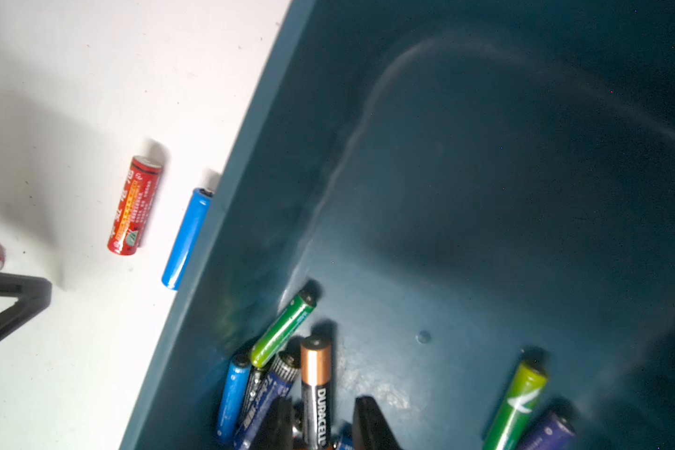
To land the fingertips on the purple battery seen at <538, 448>, translate the gripper 3.6 in to the right, 1.8 in down and 0.7 in forward.
To land the fingertips on the dark teal storage box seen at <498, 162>, translate the gripper 2.8 in to the right, 2.2 in up and 2.4 in forward.
To land the fingertips on the orange-red battery seen at <143, 174>, translate the gripper 3.3 in to the left, 1.7 in up and 3.5 in forward.
Along the tool axis, the black-and-copper battery seen at <316, 344> sits beyond the tool tip by 1.8 in.
